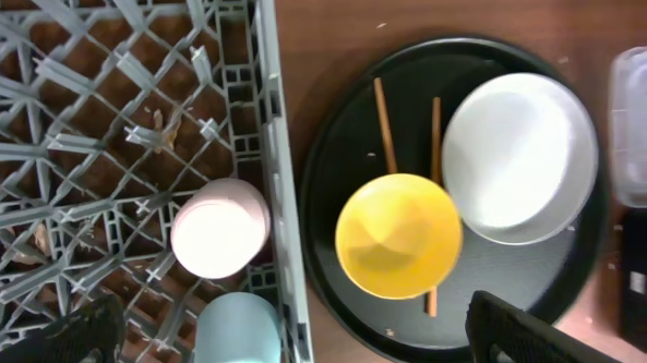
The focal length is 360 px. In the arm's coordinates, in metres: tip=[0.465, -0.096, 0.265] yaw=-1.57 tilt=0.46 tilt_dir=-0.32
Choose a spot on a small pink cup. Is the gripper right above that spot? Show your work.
Small pink cup: at (219, 228)
Where the gripper would land: (261, 230)
Gap right in the picture ≈ -0.029 m
Gap up in the picture ≈ 0.003 m
Picture right, in the arm's axes = (cos(yaw), sin(yaw)) = (cos(-1.57), sin(-1.57)) = (0.001, -1.000)
Picture up, in the arm's axes = (-sin(yaw), cos(yaw)) = (1.000, 0.001)
Move = gap right × picture right + gap up × picture up = -0.029 × (0.001, -1.000) + 0.003 × (1.000, 0.001) = (0.003, 0.029) m
New position = tip + move = (0.465, -0.096) + (0.003, 0.029) = (0.468, -0.067) m
Distance to move = √(0.003² + 0.029²) = 0.029 m
Lined up (within 0.02 m)? 0.029 ≥ 0.02, so no
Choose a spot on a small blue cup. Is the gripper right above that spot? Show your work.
Small blue cup: at (238, 334)
Where the gripper would land: (261, 230)
Gap right in the picture ≈ -0.017 m
Gap up in the picture ≈ -0.078 m
Picture right, in the arm's axes = (cos(yaw), sin(yaw)) = (cos(-1.57), sin(-1.57)) = (0.001, -1.000)
Picture up, in the arm's axes = (-sin(yaw), cos(yaw)) = (1.000, 0.001)
Move = gap right × picture right + gap up × picture up = -0.017 × (0.001, -1.000) + (-0.078) × (1.000, 0.001) = (-0.078, 0.017) m
New position = tip + move = (0.465, -0.096) + (-0.078, 0.017) = (0.387, -0.079) m
Distance to move = √((-0.078)² + 0.017²) = 0.080 m
Lined up (within 0.02 m)? 0.080 ≥ 0.02, so no
